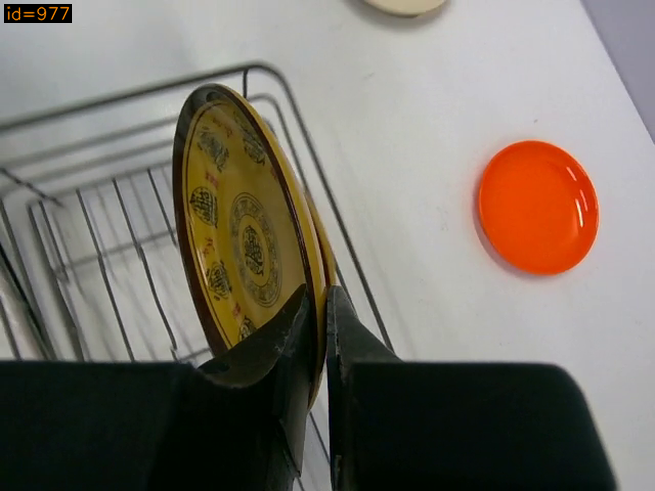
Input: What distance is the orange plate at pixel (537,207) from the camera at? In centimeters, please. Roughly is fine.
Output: About 45 cm.
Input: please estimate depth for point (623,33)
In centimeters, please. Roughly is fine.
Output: It's about 49 cm away.
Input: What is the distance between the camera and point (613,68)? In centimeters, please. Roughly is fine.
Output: Its depth is about 50 cm.
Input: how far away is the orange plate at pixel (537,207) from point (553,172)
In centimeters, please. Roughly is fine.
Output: My estimate is 5 cm.
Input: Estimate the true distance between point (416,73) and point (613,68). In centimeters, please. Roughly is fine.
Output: About 27 cm apart.
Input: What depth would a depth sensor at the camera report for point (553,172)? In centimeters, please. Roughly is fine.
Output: Roughly 46 cm from the viewpoint.
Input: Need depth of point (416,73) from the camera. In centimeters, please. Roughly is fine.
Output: I'd estimate 44 cm.
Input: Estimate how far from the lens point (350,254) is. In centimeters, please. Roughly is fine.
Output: Its depth is about 40 cm.
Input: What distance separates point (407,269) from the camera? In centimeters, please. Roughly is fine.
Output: About 41 cm.
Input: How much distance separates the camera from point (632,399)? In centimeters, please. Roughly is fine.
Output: Estimated at 45 cm.
